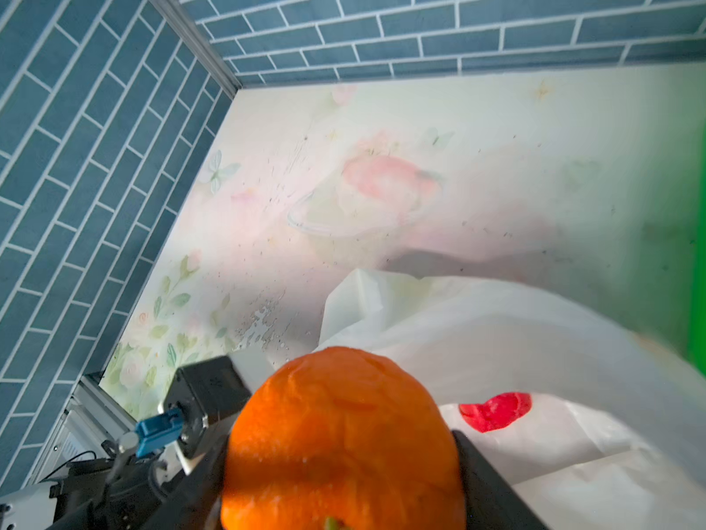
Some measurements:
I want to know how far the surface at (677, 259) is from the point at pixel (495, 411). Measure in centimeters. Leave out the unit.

24.8

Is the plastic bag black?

No, it's white.

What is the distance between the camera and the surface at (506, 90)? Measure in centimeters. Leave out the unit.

48.2

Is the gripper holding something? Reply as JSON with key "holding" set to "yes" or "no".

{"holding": "yes"}

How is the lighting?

The scene is brightly lit, with soft shadows on the table.

